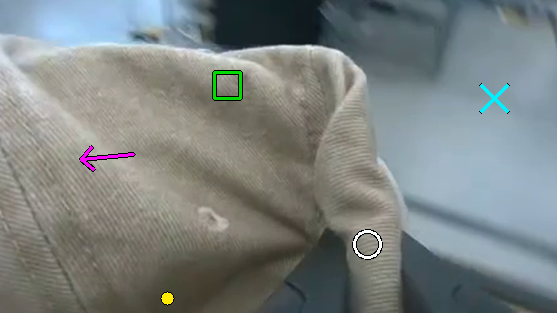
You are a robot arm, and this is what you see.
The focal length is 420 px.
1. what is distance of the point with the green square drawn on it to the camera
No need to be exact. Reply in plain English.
About 13 centimetres.
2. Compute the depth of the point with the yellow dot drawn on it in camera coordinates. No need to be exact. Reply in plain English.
Looks like 12 centimetres.
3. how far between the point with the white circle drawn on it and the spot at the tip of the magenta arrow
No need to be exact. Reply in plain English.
8 centimetres
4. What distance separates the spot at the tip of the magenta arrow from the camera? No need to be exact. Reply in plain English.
It's about 12 centimetres away.
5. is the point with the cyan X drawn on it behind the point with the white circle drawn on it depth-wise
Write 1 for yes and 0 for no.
1
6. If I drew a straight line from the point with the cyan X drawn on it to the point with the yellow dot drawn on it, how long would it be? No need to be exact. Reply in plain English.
It's about 276 centimetres.
